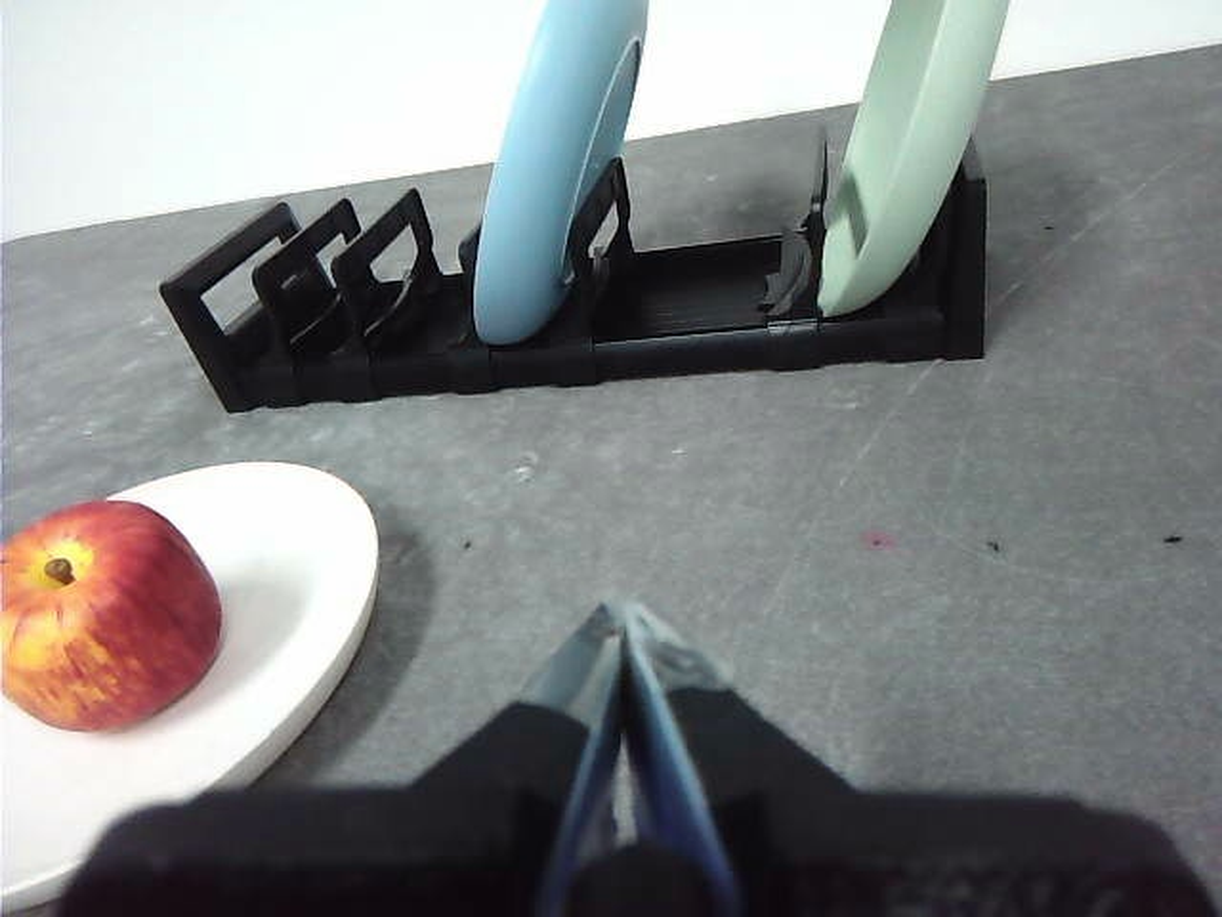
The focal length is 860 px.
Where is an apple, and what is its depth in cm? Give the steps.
Position in the image: (111, 602)
Endpoints: (110, 501), (110, 728)
Span in pixels = 728 - 501 = 227 px
Actual span ~ 7.5 cm
Distance from the camera = focal length * actual span / span in pixels = 860 * 7.5 / 227 = 28.4 cm
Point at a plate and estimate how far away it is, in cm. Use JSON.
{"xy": [281, 533], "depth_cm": 36.1}
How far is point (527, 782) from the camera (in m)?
0.08
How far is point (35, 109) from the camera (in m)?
0.83
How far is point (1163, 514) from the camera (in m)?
0.28
